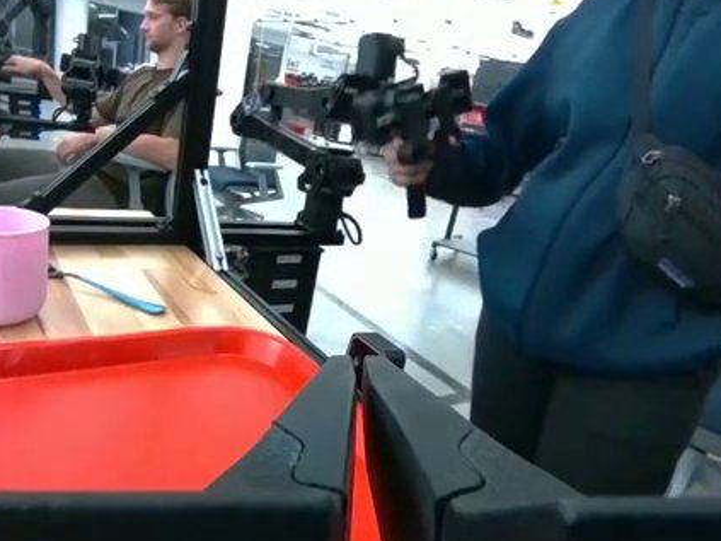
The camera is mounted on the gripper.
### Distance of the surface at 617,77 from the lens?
58.5 centimetres

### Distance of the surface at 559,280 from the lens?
62.5 centimetres

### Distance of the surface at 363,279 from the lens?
349.3 centimetres

